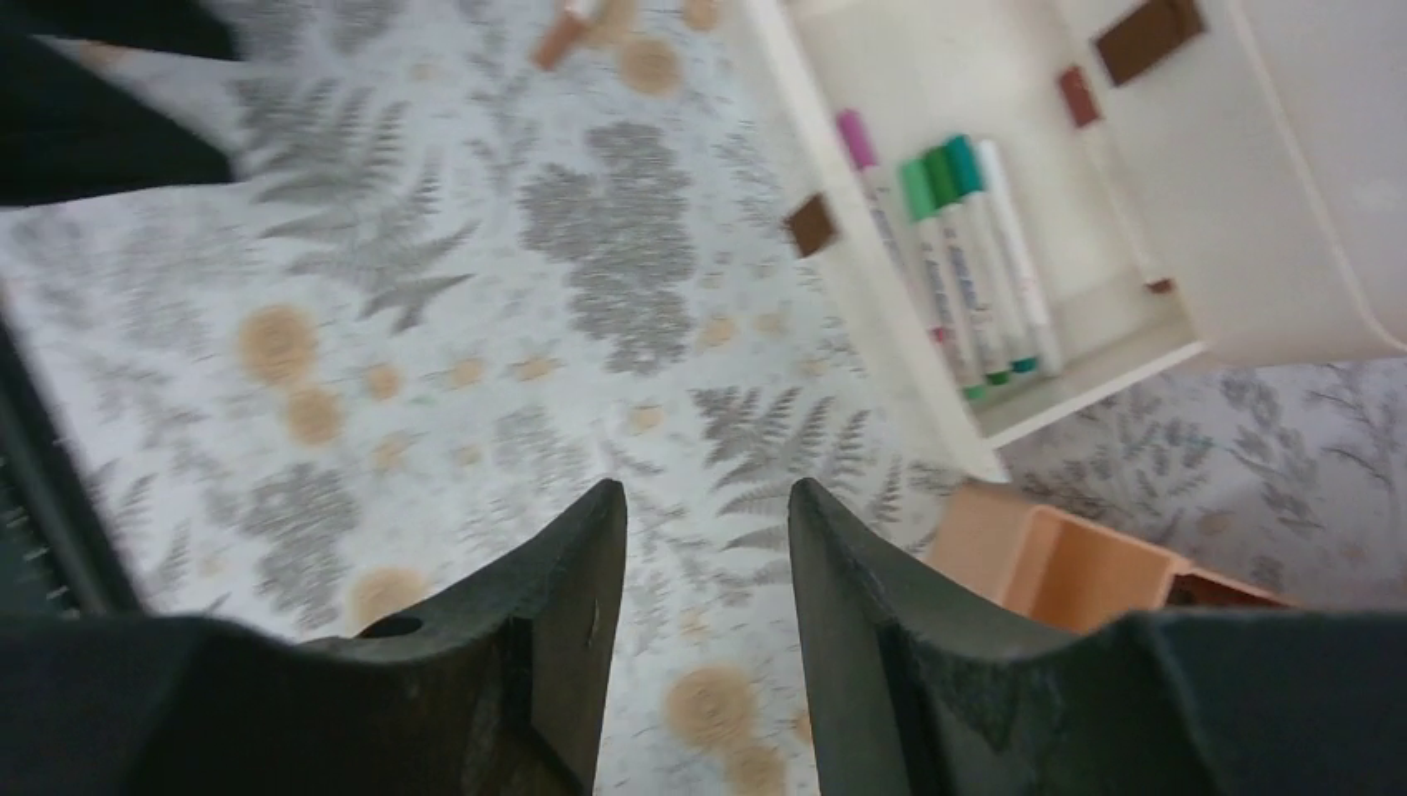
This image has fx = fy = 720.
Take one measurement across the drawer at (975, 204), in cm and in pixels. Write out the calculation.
Actual span ~ 18.9 cm
Edge pixels: (811, 258), (1280, 107)
Span in the image = sqrt((1280 - 811)**2 + (258 - 107)**2) = 493 px
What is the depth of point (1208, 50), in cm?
23.8
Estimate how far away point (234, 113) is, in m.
0.364
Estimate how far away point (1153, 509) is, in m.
0.378
